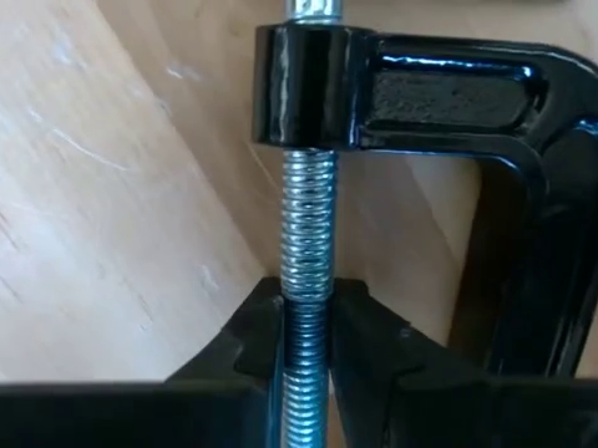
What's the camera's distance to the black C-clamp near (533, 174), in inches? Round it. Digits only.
3
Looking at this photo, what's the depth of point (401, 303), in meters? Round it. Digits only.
0.11
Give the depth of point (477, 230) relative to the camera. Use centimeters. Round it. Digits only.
10
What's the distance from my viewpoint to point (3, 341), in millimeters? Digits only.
111
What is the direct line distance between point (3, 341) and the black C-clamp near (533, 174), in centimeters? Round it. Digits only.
14
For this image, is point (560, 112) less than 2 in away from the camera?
no
